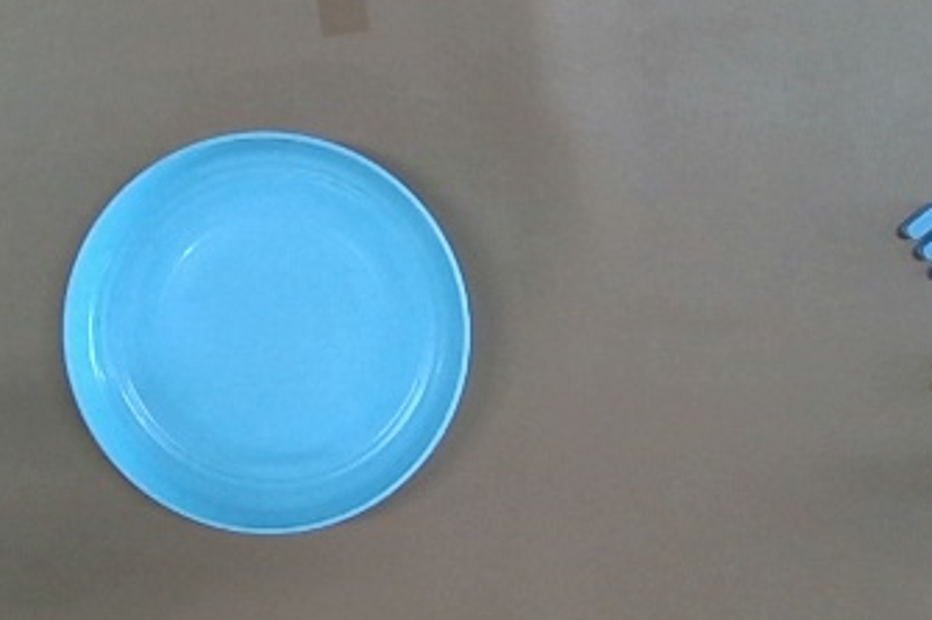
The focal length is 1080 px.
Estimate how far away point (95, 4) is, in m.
0.534
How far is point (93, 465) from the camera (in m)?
0.555
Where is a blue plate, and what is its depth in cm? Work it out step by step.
Position in the image: (262, 307)
Edge pixels: (65, 333), (468, 333)
Size in pixels = 468 - 65 = 403 px
Physical size ~ 19.7 cm
Depth = focal length * physical size / size in pixels = 1080 * 19.7 / 403 = 52.8 cm
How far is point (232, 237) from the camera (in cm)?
54.0
